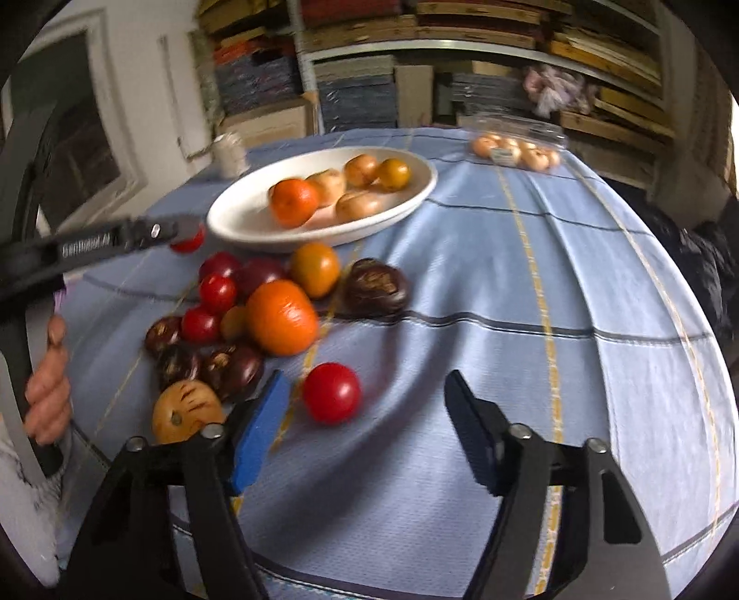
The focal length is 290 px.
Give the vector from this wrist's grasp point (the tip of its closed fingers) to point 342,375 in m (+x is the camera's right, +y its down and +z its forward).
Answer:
(-0.012, -0.001, 0.007)

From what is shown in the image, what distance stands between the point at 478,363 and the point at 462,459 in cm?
5.8

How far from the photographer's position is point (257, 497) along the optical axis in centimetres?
11.1

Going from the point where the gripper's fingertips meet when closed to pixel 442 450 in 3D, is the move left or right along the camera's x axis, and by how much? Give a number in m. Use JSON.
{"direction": "right", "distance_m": 0.036}

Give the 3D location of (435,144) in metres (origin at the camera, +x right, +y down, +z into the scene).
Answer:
(0.132, -0.300, 0.462)

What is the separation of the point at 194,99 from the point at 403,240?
170.5 cm

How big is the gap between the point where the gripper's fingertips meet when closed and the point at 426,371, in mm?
41

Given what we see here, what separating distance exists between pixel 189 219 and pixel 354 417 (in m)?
0.163

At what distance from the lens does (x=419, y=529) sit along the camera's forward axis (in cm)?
9.6

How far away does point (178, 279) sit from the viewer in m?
0.256

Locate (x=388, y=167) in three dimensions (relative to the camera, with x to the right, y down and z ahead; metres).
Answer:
(0.026, -0.149, 0.283)

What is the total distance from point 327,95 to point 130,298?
1.364m

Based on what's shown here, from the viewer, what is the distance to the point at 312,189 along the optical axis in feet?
0.824

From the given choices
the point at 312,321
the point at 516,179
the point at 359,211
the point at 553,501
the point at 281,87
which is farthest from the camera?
the point at 281,87

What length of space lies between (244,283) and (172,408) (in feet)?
0.315

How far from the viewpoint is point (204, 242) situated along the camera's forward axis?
0.303 m

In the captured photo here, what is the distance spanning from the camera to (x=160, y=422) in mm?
114

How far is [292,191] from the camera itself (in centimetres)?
24.0

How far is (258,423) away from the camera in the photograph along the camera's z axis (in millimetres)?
80

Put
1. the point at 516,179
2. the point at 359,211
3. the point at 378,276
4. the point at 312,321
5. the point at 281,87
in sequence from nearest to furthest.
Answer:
the point at 312,321
the point at 378,276
the point at 359,211
the point at 516,179
the point at 281,87

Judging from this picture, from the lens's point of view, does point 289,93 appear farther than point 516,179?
Yes

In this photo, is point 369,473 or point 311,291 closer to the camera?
point 369,473

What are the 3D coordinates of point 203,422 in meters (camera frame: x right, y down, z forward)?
(-0.081, 0.060, 0.117)

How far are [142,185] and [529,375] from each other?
1.624 meters

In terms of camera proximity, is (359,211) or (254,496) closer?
(254,496)

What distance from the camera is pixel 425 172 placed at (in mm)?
285

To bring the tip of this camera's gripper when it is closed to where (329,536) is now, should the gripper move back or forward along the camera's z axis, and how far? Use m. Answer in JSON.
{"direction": "back", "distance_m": 0.034}
